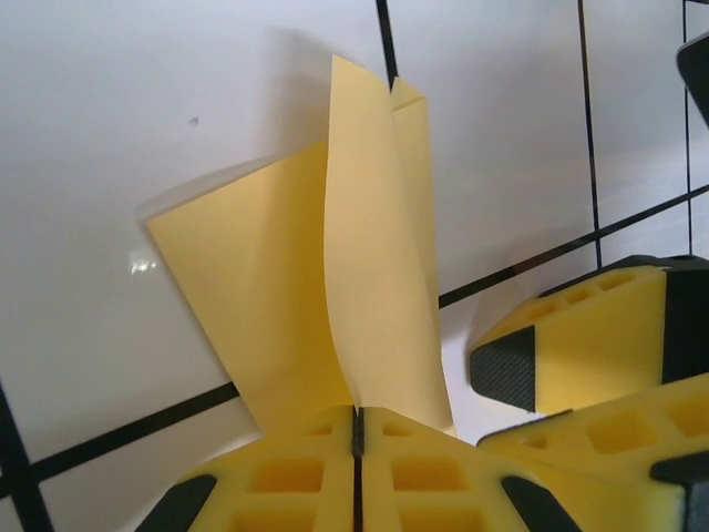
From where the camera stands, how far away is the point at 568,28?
6.39 inches

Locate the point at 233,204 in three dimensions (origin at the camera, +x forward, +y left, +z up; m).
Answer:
(0.094, 0.026, 0.014)

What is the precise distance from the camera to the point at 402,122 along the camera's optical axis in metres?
0.118

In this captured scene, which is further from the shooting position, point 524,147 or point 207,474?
point 524,147

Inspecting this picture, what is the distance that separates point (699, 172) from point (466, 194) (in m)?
0.194

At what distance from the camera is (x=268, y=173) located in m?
0.098

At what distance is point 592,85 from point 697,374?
11.4cm

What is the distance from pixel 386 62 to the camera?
115 millimetres

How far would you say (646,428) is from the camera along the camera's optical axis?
3.09 inches

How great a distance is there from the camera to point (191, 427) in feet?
0.302

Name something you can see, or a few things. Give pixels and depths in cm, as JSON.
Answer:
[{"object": "plane", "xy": [366, 278], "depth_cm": 9.3}]

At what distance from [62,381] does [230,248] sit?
39mm

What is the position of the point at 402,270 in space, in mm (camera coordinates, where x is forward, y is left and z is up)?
(98, -11, -1)

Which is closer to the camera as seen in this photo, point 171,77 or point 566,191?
point 171,77

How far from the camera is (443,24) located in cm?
12.6

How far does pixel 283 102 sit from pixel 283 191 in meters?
0.020

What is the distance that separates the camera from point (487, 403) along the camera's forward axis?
0.486 ft

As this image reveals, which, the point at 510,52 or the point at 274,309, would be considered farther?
the point at 510,52
